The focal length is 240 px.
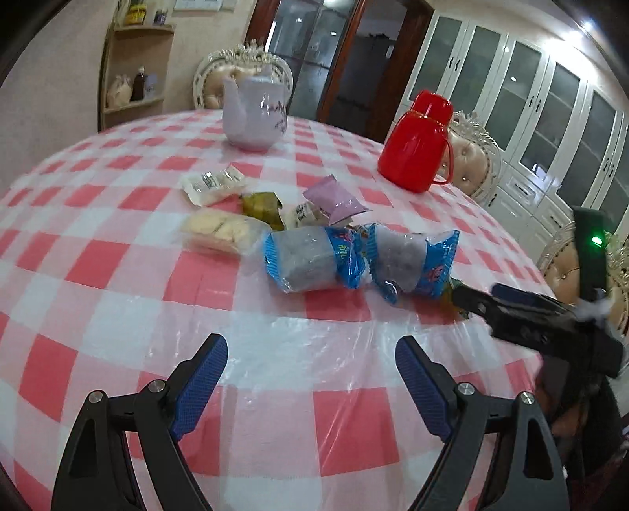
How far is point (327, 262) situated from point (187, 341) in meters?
0.110

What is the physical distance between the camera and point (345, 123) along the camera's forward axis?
7.130 ft

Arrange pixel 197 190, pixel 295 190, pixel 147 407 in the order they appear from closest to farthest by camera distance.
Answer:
pixel 147 407 → pixel 197 190 → pixel 295 190

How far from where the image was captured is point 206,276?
17.9 centimetres

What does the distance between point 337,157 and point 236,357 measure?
1.578 ft

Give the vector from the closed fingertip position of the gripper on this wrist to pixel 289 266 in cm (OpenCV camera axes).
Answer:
(-1.4, -3.8, 3.7)

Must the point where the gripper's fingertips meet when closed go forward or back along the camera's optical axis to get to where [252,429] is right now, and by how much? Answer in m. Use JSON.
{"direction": "back", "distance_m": 0.019}

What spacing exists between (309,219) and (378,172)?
358 mm

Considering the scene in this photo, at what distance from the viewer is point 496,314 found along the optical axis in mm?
125

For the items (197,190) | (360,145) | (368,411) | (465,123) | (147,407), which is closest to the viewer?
(147,407)

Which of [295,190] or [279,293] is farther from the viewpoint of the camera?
[295,190]

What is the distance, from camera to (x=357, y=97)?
1.968 metres

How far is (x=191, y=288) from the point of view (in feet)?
0.547

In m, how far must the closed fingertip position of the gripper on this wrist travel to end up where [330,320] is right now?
0.053

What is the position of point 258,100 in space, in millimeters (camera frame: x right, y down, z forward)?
(-90, -295, 336)

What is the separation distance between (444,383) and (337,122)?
2.624 meters

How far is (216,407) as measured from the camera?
115mm

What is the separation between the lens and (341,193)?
0.682ft

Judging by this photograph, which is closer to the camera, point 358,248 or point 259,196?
point 358,248

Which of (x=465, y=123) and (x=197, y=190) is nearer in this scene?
(x=197, y=190)

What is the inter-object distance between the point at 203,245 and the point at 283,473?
187mm

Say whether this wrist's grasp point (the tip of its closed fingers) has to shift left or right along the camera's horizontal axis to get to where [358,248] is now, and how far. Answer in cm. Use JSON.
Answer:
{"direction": "right", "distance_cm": 3.8}

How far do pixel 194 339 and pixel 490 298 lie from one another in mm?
210

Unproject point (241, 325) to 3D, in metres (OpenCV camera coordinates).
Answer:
(-0.047, 0.037, 0.158)

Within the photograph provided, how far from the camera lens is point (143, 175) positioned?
26.5 centimetres

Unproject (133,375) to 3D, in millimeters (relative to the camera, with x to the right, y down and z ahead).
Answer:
(-108, 63, 108)

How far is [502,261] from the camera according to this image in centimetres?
37.3
